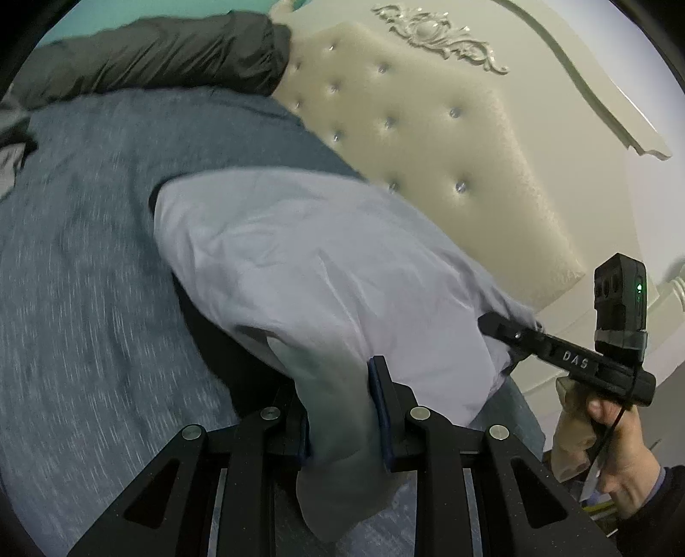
In this image, which is closer: the surface at (394, 166) or the surface at (486, 373)?
Comparing how far the surface at (394, 166) and the surface at (486, 373) are from the camera, the nearer is the surface at (486, 373).
If I'm looking through this camera, how far away is the surface at (278, 80), in mm?
From the viewpoint of this photo, the surface at (278, 80) is 589 millimetres away.
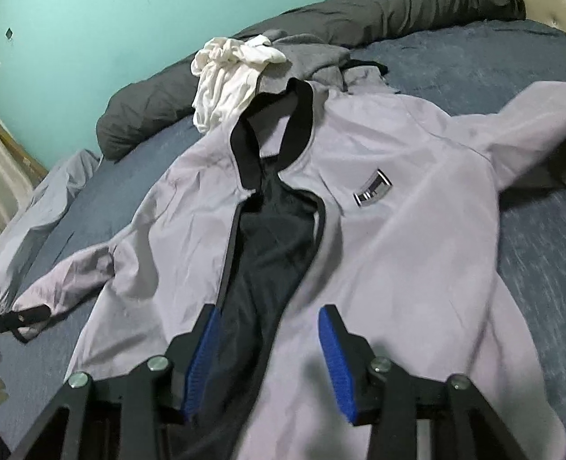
In this image, which is closer: the surface at (130, 279) or the surface at (367, 264)?
Comparing how far the surface at (130, 279) and the surface at (367, 264) are from the camera, the nearer is the surface at (367, 264).
If I'm looking through this camera, how far away is the surface at (72, 79), in mm?
From the viewpoint of this photo, the surface at (72, 79) is 1008 millimetres away.
